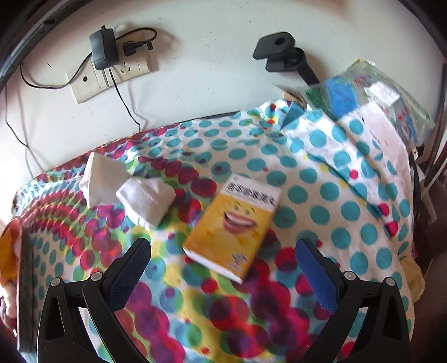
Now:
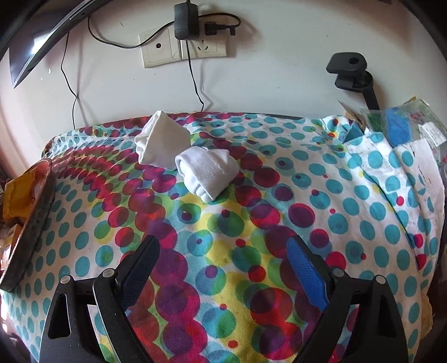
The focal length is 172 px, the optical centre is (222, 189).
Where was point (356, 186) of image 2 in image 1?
[302, 171]
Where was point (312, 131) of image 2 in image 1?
[249, 124]
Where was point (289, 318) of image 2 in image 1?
[249, 320]
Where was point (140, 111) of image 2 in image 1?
[86, 146]
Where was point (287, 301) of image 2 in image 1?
[243, 305]
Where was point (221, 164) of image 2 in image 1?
[153, 195]
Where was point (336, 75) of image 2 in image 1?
[265, 60]
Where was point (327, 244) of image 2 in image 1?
[275, 242]
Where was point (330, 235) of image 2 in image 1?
[277, 232]
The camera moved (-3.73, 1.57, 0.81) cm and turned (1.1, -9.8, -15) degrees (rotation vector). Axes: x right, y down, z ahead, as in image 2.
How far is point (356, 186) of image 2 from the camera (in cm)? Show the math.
Same point in image 1: (302, 171)
Lens distortion: too large to triangulate
Depth by eye ≈ 17.2 cm
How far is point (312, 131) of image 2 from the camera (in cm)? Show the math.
Same point in image 1: (249, 124)
Lens distortion: too large to triangulate
Depth by eye ≈ 25.7 cm
